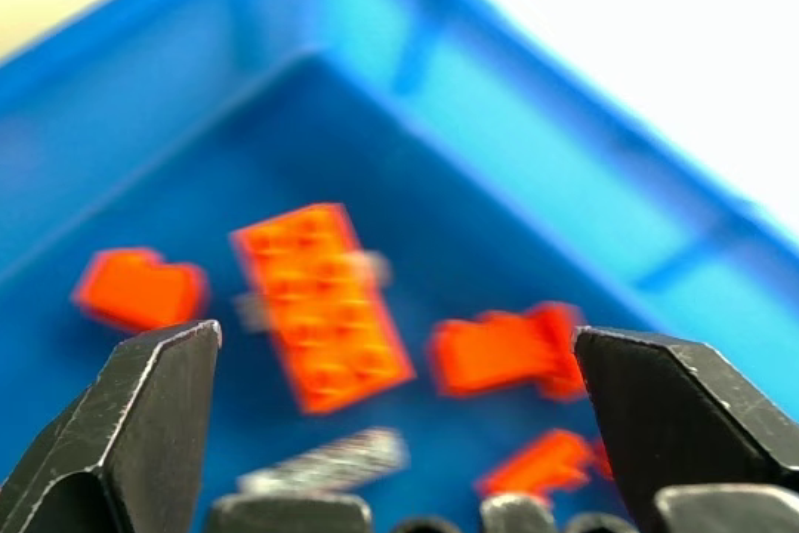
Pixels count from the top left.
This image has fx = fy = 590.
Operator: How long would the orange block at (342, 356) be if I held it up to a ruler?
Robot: Roughly 54mm
